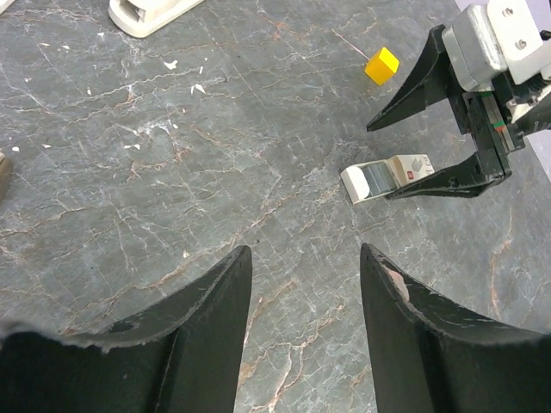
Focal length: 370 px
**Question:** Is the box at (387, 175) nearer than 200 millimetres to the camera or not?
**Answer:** Nope

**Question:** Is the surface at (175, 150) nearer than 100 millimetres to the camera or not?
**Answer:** Nope

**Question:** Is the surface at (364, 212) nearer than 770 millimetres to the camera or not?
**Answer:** Yep

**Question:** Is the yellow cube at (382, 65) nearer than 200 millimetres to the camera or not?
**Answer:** Nope

